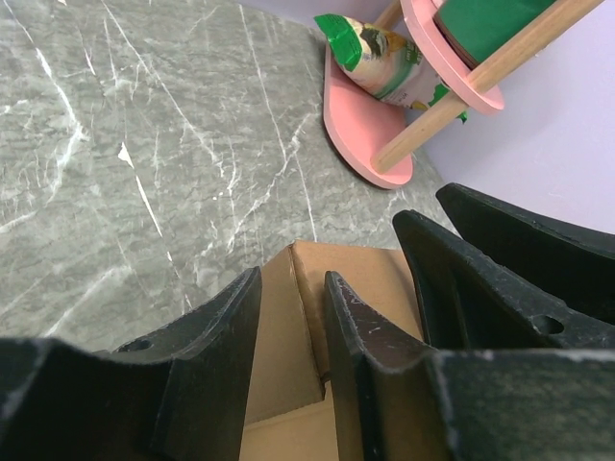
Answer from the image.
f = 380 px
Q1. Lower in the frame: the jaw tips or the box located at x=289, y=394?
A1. The box located at x=289, y=394.

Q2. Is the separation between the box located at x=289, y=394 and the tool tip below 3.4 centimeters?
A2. No.

